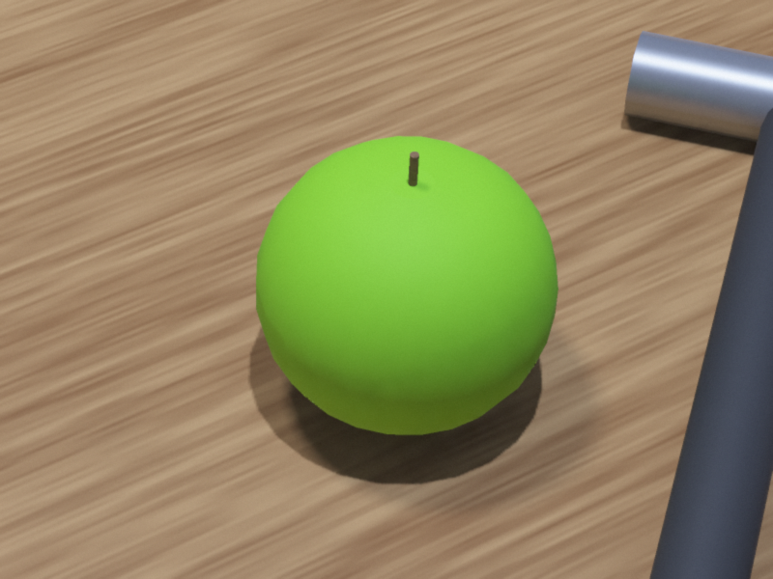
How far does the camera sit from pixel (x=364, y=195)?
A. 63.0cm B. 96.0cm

A

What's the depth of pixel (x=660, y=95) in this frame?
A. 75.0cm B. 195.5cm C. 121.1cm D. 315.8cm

A

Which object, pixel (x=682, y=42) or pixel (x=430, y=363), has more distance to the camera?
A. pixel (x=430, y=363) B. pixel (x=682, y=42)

B

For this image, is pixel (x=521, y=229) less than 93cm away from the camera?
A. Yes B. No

A

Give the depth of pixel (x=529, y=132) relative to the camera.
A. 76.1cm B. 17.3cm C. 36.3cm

A

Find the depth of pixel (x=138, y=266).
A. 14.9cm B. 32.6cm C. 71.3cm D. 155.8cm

C

